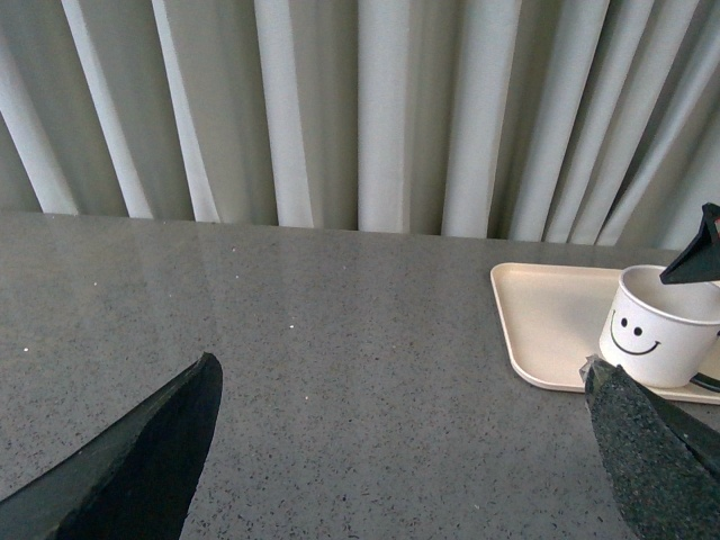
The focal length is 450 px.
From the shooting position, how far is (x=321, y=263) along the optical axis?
0.618m

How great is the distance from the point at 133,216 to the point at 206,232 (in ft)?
0.492

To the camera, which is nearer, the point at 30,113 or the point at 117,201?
the point at 30,113

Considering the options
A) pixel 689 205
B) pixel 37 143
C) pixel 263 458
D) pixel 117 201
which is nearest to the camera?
pixel 263 458

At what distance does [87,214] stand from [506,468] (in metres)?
0.759

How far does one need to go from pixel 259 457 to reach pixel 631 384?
32.1 centimetres

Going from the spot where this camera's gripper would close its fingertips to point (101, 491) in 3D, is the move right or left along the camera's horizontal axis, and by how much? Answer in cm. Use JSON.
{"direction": "left", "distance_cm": 4.4}

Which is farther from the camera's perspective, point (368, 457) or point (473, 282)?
point (473, 282)

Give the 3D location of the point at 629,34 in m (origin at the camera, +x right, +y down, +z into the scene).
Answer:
(0.306, -0.275, 0.504)

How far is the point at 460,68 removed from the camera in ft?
1.857

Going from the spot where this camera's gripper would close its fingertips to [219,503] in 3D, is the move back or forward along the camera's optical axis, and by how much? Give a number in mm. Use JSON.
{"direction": "forward", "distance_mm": 220}

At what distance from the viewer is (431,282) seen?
57.7 cm

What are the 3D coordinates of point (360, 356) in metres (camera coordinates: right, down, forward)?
(0.001, 0.080, 0.457)

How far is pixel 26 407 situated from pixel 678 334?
573 mm

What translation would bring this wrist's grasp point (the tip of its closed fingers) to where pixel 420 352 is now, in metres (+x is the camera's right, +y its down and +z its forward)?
(0.054, 0.056, 0.360)

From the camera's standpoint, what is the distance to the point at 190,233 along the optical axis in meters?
0.691

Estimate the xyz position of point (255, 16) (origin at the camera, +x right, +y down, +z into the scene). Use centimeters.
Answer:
(-12.6, -31.8, 54.4)

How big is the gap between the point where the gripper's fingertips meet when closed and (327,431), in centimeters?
29.7

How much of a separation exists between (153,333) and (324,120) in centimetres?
36.0

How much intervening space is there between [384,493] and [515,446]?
118mm

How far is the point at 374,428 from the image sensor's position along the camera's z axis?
38.0cm

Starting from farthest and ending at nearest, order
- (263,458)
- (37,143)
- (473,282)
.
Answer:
(37,143)
(473,282)
(263,458)

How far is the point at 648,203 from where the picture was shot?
2.125 feet

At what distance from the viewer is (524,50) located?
55.4 centimetres

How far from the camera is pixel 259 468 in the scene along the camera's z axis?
1.133 ft

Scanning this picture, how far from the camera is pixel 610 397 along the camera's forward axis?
0.090 metres

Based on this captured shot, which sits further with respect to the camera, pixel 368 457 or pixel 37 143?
pixel 37 143
